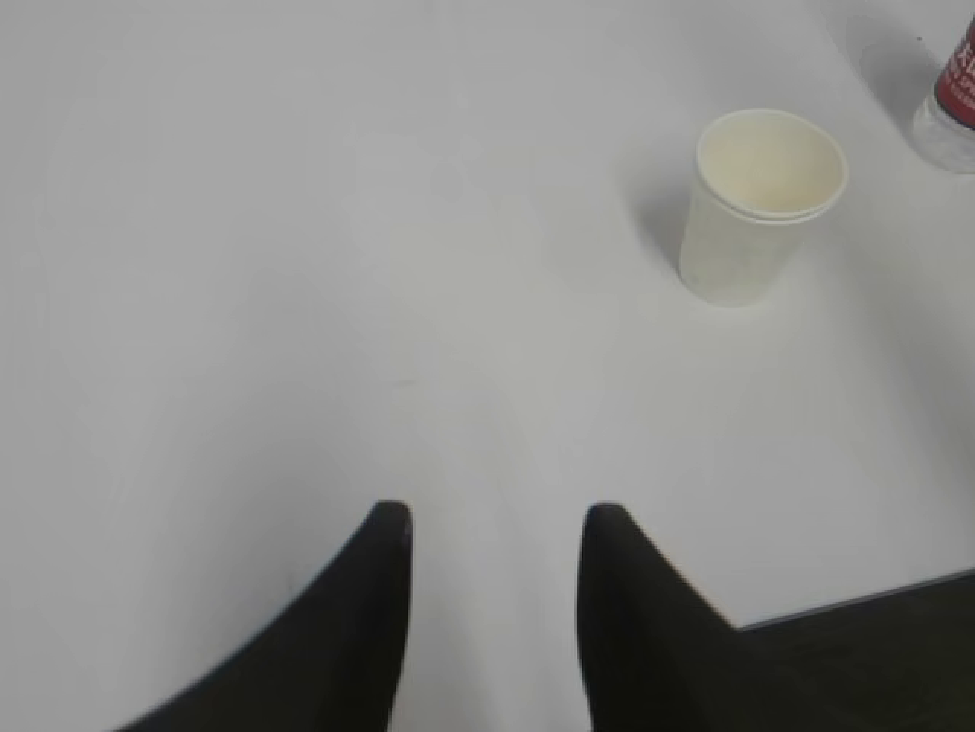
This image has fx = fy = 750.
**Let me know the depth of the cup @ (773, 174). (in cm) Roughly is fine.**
about 39 centimeters

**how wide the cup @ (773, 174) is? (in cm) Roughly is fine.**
about 6 centimeters

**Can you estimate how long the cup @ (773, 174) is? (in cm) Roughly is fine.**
about 10 centimeters

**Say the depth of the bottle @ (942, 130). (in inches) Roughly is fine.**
about 17 inches

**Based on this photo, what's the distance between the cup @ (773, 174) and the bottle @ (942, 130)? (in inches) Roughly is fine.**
about 5 inches

